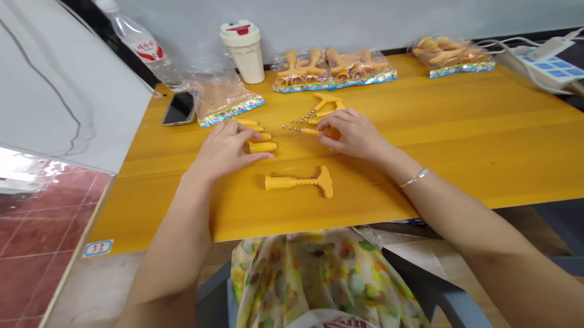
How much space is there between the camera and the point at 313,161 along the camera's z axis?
337 millimetres

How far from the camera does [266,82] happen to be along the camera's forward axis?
0.48 metres

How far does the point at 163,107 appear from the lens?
0.43 meters

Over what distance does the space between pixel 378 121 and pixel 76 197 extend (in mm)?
2316

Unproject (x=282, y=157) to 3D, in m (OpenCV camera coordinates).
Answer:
(-0.020, -0.019, 0.345)

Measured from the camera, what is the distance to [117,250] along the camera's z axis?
30.4cm

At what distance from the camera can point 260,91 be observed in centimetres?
46.1

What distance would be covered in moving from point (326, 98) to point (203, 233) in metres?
0.45

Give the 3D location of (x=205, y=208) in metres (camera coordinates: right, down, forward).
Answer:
(-0.127, 0.086, 0.245)

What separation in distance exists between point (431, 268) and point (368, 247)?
77.5 cm

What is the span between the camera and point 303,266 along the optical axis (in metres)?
0.37

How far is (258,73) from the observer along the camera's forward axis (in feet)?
1.44

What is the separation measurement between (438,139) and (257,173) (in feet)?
1.20

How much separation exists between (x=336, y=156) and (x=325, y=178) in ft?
0.23

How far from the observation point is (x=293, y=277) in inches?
13.75

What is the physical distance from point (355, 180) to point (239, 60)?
17.71 inches

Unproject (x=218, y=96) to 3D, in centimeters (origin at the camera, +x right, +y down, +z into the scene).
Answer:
(-17.5, -21.3, 38.5)

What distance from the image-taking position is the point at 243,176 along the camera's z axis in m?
0.33
